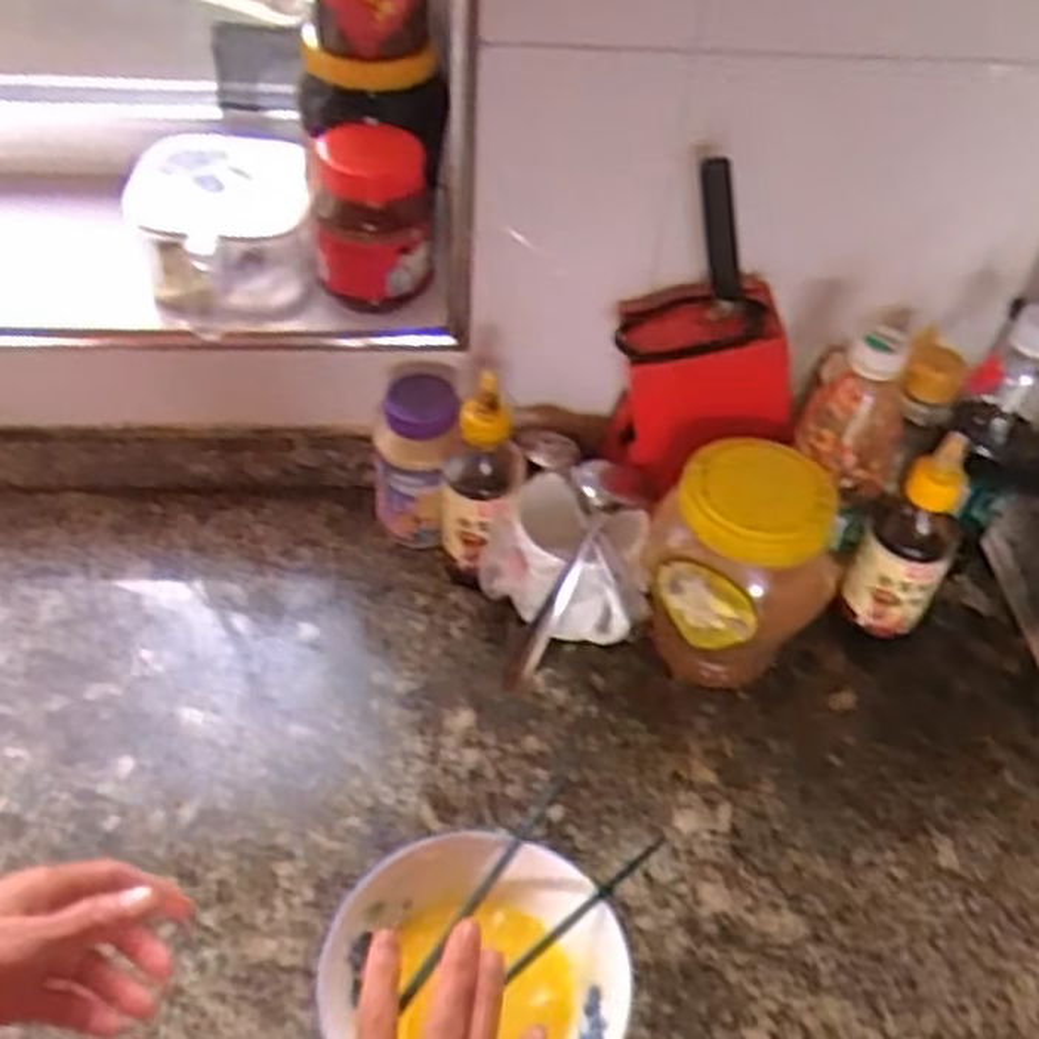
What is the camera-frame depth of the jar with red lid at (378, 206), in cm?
77.4
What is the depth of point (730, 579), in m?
0.646
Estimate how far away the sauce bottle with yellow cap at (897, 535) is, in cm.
70.9
